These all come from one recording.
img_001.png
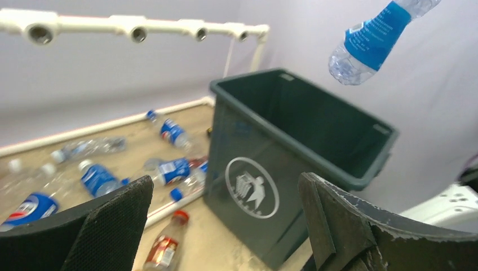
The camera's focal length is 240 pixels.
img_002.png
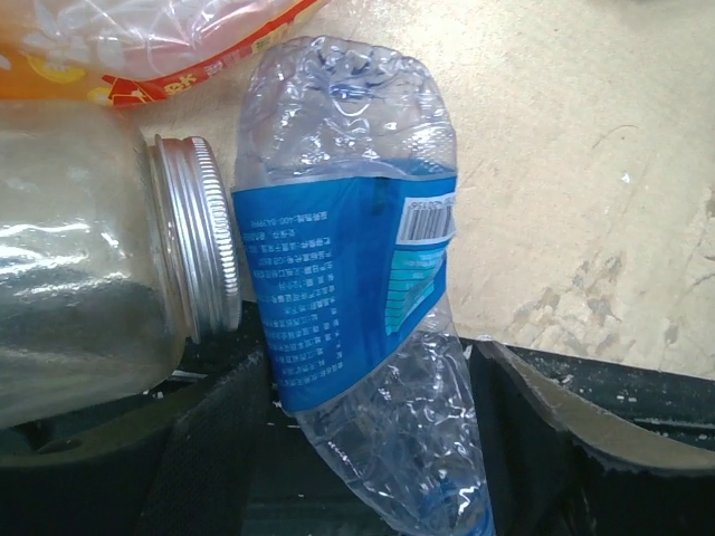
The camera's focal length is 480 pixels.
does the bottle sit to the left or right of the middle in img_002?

Left

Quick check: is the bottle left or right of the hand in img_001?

Left

